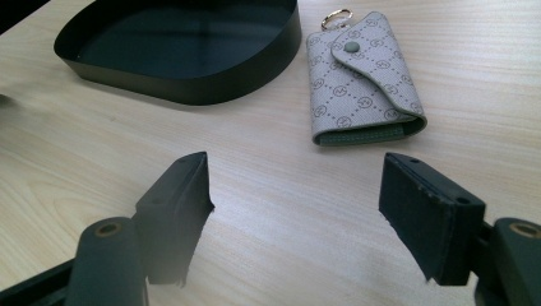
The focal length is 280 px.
Measured across, the grey patterned key pouch comes to 6.2 cm.
In this image, the depth of the grey patterned key pouch is roughly 16.4 cm.
The dark tray at (x=188, y=52) and the grey patterned key pouch at (x=366, y=109) are 19.8 cm apart.
